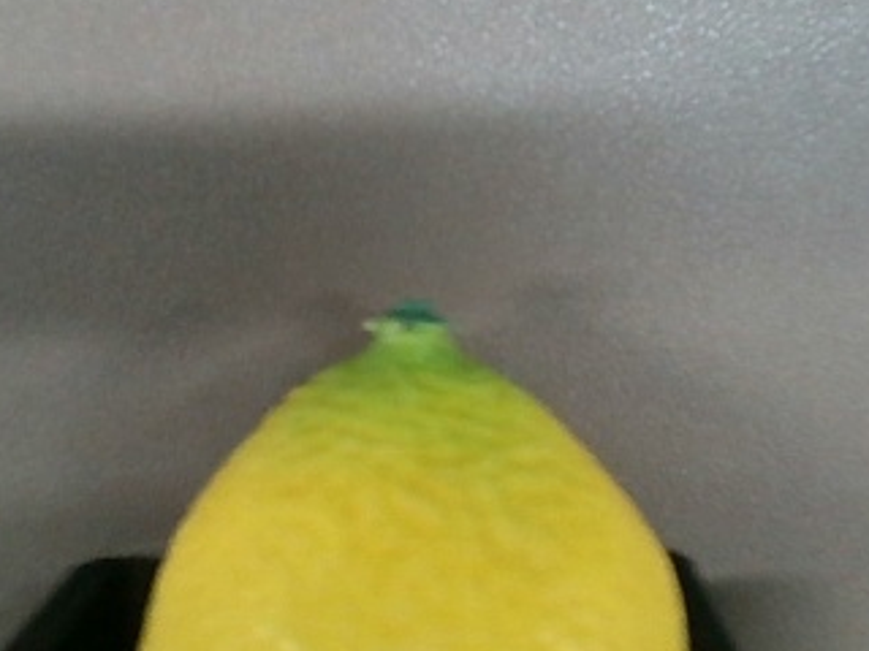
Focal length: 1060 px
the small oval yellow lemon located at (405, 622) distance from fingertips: 0.07 m.
